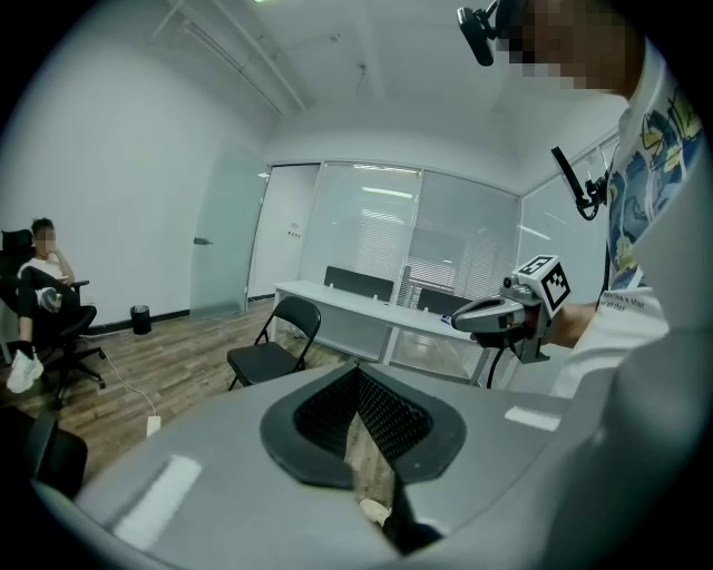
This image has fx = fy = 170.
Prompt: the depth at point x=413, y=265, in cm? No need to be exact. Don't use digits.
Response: one hundred seventy-eight centimetres

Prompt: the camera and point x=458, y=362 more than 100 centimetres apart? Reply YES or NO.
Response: YES

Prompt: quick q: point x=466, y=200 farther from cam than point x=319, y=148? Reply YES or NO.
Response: NO

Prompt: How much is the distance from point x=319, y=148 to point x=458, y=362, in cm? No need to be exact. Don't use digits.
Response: three hundred forty centimetres

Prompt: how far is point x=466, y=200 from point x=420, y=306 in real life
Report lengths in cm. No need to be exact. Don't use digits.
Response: one hundred thirty-three centimetres

